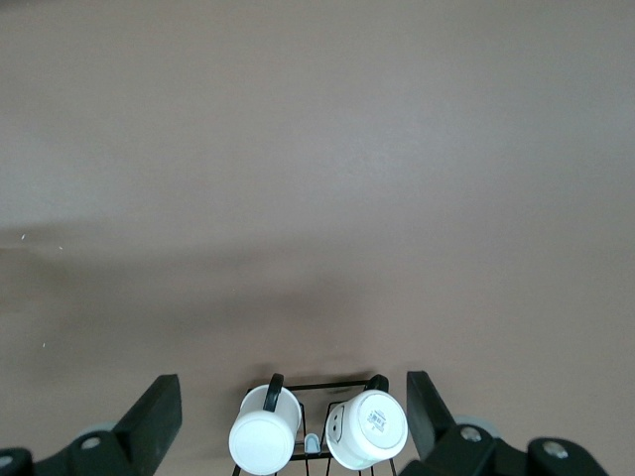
Prompt: What distance is the surface at (x=337, y=194) from the camera at (centimetres)?
Response: 61 centimeters

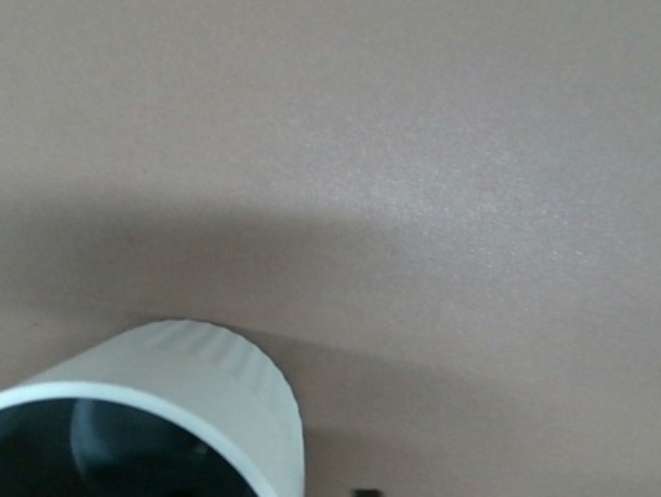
Prompt: What distance is the surface at (x=550, y=137) from the camera at (centimetres)?
Response: 20 centimeters

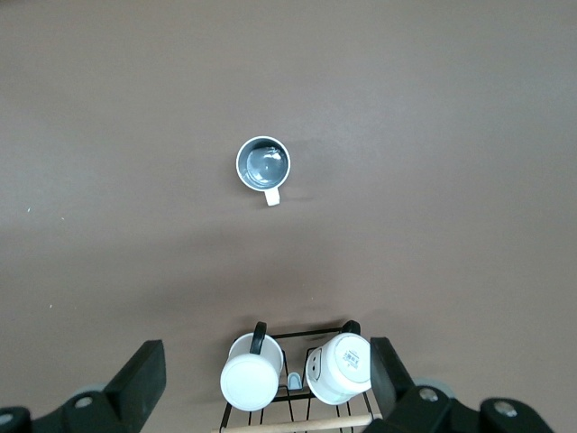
Prompt: What distance is the surface at (x=413, y=82) from the camera at (centimetres)?
Response: 60 centimeters

